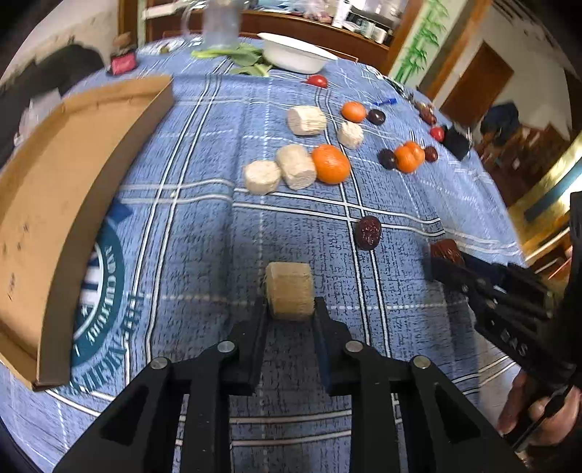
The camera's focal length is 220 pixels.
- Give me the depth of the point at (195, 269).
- 12.7 centimetres
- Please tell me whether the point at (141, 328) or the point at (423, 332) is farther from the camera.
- the point at (423, 332)
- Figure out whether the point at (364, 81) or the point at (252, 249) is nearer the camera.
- the point at (252, 249)
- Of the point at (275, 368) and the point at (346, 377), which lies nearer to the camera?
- the point at (346, 377)
